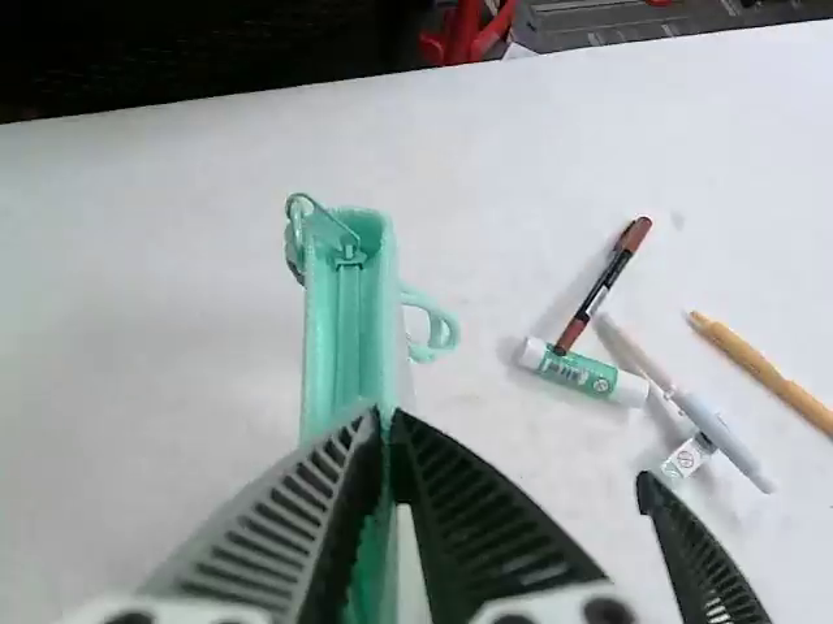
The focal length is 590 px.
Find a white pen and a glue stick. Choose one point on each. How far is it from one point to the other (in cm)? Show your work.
White pen: at (695, 408), depth: about 38.7 cm
Glue stick: at (600, 380), depth: about 38.6 cm
Offset across the image: about 6.5 cm
Depth offset = 38.7 - 38.6 = 0.1 cm
Distance = sqrt(offset across the image^2 + depth offset^2) = sqrt(6.5^2 + 0.1^2) = 6.5 cm
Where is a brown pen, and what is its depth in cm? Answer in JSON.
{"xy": [634, 233], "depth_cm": 44.8}
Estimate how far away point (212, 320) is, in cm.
37.8
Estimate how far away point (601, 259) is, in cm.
44.0
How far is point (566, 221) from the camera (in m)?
0.45
